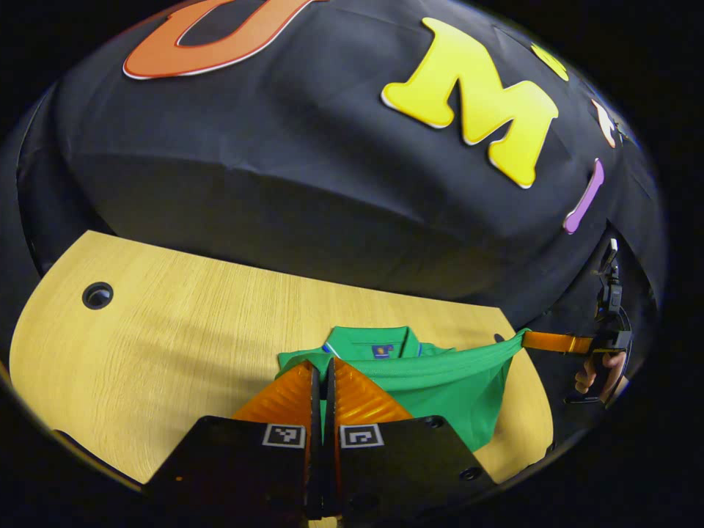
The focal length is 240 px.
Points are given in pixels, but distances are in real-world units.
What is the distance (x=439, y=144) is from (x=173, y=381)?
47.7cm

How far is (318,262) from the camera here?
38.9 cm

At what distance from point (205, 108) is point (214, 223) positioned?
0.194 metres

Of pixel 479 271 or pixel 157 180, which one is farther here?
pixel 479 271

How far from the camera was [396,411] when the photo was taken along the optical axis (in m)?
0.080

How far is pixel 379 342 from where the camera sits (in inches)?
13.57

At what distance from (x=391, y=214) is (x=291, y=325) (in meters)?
0.234

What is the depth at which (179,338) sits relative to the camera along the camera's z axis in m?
0.214

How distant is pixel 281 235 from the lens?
0.338m

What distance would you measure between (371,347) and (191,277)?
298 millimetres

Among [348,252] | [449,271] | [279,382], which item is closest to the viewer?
[279,382]

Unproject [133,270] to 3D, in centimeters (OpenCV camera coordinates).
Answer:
(-33.0, 0.9, 24.3)

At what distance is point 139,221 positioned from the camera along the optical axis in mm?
258

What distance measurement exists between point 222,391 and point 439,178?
1.377 ft

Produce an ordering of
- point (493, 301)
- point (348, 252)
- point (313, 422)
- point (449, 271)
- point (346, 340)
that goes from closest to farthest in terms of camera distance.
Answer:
point (313, 422) → point (346, 340) → point (348, 252) → point (449, 271) → point (493, 301)

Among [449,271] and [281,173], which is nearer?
[281,173]

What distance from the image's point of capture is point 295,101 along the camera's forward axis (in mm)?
215

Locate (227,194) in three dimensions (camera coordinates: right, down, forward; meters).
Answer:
(-0.167, -0.109, 0.276)

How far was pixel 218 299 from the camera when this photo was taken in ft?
0.946

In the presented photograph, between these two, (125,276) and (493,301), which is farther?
(493,301)

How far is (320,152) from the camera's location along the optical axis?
0.267 metres

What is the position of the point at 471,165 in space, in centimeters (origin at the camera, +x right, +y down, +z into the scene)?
(19.1, -17.3, 30.3)
